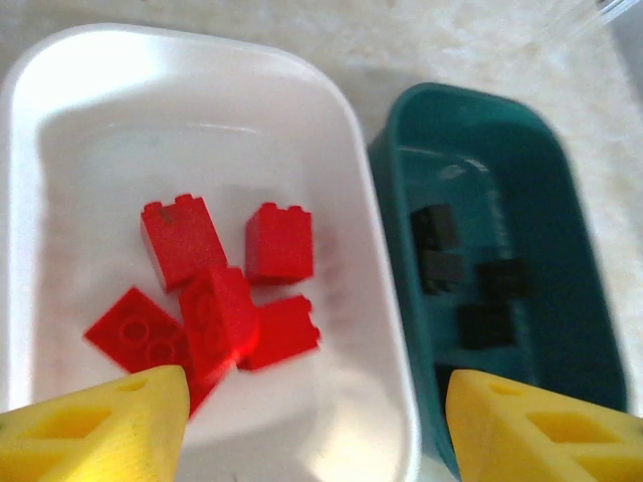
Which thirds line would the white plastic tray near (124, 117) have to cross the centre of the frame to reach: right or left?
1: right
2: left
1
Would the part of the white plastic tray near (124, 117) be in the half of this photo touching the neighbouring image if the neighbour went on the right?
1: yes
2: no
2
